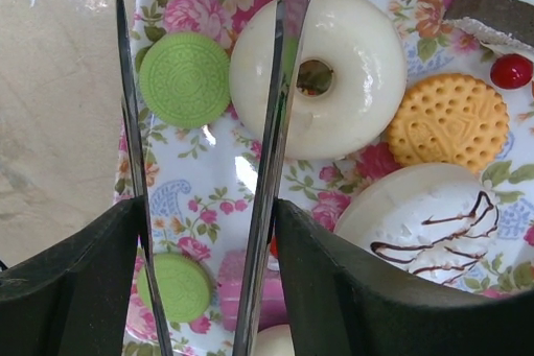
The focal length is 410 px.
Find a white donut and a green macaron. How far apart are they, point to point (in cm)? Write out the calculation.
White donut: at (350, 36), depth ≈ 15.1 cm
Green macaron: at (183, 80), depth ≈ 18.9 cm
Difference across the image ≈ 6.5 cm
Depth difference = 18.9 − 15.1 = 3.8 cm
Straight-line distance = √(difference across the image² + depth difference²) = √(6.5² + 3.8²) = 7.5 cm
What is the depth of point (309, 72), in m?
0.169
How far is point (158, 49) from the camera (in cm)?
18.6
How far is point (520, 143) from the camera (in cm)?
18.1
